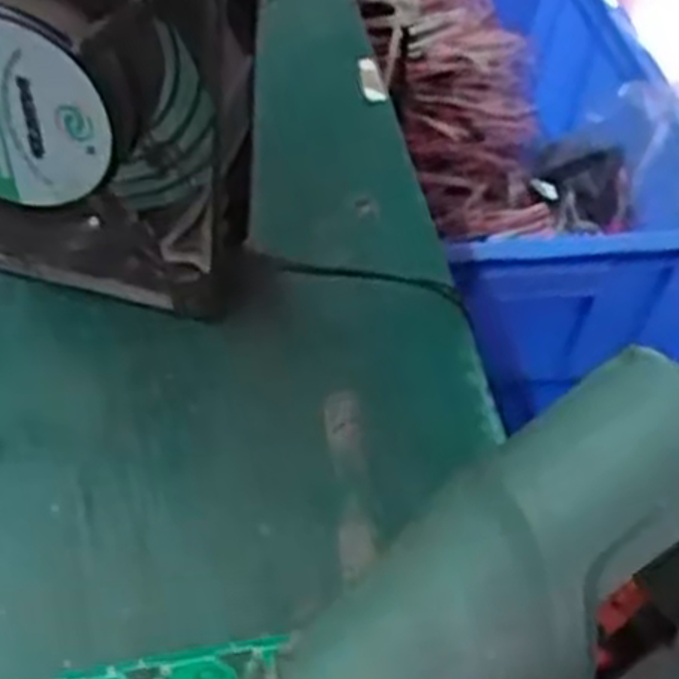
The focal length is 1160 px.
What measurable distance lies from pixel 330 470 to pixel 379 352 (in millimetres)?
48

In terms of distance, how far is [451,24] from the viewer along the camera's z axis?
3.602 feet

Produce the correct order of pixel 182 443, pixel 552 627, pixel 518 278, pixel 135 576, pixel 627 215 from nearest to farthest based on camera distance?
pixel 552 627, pixel 135 576, pixel 182 443, pixel 518 278, pixel 627 215

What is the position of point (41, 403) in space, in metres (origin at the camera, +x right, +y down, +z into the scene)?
(-0.084, 0.018, 0.321)

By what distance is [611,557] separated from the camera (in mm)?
167

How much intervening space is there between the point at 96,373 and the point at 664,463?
0.20 m

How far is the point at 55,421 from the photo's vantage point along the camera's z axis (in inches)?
12.49

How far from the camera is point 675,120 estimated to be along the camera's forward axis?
983mm

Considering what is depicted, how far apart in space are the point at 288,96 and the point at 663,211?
693mm

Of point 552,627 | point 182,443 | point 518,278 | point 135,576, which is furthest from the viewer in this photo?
point 518,278

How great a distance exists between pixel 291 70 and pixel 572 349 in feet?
1.89

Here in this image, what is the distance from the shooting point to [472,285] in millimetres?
900

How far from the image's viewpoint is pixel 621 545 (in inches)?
6.57

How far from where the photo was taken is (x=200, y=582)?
28.9cm

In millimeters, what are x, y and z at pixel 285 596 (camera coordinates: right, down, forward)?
(-14, 65, 290)

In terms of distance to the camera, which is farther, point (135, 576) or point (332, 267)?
point (332, 267)

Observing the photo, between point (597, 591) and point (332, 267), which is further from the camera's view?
point (332, 267)

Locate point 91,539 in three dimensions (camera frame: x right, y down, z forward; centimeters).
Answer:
(-6.4, 5.2, 29.6)

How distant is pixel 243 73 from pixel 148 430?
0.10 meters

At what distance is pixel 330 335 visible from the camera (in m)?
0.35

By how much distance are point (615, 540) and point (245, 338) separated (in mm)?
193

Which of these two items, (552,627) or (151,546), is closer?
(552,627)

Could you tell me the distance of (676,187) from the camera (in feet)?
3.41
